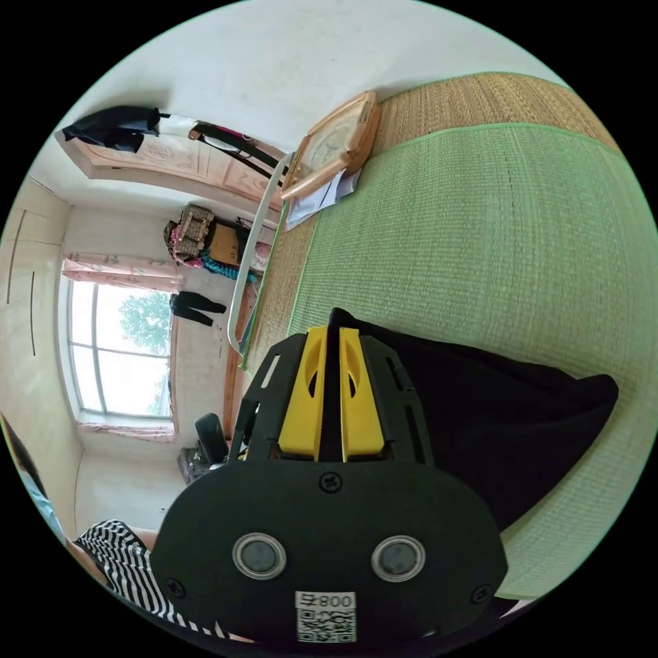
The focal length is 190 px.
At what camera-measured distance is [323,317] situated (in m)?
0.42

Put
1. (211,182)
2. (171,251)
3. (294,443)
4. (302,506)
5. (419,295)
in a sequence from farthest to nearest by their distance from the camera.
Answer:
(171,251) → (211,182) → (419,295) → (294,443) → (302,506)

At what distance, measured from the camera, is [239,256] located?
1920mm

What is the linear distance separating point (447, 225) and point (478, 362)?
19.8 centimetres

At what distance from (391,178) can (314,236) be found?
256 mm

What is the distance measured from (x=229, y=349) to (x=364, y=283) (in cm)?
295.1

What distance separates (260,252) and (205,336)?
5.174 ft

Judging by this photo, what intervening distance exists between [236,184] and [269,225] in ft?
2.05

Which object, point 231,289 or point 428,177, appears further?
point 231,289

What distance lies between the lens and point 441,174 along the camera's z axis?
0.23m

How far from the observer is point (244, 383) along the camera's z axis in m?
2.55

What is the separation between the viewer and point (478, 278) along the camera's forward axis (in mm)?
200

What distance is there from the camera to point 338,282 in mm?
402

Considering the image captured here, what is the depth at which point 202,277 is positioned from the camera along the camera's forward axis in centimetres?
224.5

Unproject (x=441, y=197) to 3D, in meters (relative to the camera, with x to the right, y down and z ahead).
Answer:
(0.173, -0.219, 0.235)

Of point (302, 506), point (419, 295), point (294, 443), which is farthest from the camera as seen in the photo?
point (419, 295)

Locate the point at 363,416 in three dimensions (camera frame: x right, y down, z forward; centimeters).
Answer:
(1.2, 3.1, 7.0)

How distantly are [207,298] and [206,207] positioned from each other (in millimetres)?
1301

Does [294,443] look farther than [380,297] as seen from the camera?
No

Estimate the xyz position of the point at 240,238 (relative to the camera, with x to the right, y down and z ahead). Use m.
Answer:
(-1.023, -1.059, 1.845)

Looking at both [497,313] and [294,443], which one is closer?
[294,443]

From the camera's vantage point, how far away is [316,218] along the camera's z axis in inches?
19.76

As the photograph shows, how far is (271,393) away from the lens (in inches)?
2.99
